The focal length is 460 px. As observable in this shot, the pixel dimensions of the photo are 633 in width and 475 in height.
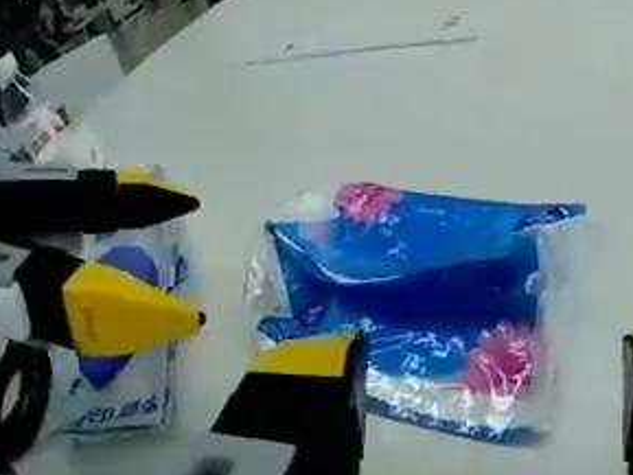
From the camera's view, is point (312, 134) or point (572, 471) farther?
point (312, 134)

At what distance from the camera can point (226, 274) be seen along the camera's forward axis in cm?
27.5

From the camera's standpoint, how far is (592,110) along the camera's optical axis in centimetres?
21.7

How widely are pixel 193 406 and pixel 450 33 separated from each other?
13.43 inches

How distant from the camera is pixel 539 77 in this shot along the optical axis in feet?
0.85

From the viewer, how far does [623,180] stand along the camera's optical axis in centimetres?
17.9

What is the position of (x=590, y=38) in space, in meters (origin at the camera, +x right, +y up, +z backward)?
(0.189, 0.140, -0.261)

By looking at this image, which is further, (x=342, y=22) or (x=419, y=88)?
(x=342, y=22)

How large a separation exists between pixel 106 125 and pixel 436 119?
0.55 meters

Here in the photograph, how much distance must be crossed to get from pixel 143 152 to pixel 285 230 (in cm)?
33.4

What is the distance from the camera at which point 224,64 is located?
1.859 feet

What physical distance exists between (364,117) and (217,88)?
0.839 ft

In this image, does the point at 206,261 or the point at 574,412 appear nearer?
the point at 574,412

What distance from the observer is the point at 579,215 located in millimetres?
173

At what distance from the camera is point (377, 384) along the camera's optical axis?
179 millimetres

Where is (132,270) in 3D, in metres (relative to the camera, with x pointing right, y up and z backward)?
(-0.130, -0.028, -0.305)

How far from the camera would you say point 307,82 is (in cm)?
40.6
